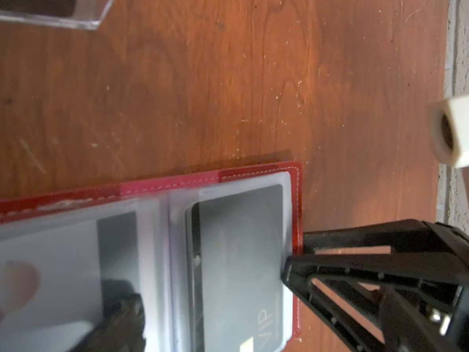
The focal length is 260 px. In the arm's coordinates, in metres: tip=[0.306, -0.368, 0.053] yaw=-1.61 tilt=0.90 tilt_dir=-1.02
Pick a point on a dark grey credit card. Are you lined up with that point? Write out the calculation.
Dark grey credit card: at (240, 255)
Spot straight below the gripper: (212, 280)
Error right in the picture ≈ 0.016 m
Error up in the picture ≈ 0.007 m
Picture right, in the arm's axes = (cos(yaw), sin(yaw)) = (cos(-1.61), sin(-1.61)) = (-0.039, -0.999)
Picture up, in the arm's axes = (-sin(yaw), cos(yaw)) = (0.999, -0.039)
Move = error right * picture right + error up * picture up = 0.016 * (-0.039, -0.999) + 0.007 * (0.999, -0.039) = (0.006, -0.016) m
Goal = tip + move = (0.306, -0.368) + (0.006, -0.016) = (0.312, -0.384) m
Distance to move = sqrt(0.006^2 + (-0.016)^2) = 0.017 m
Lined up (within 0.02 m)? 0.017 < 0.02, so yes
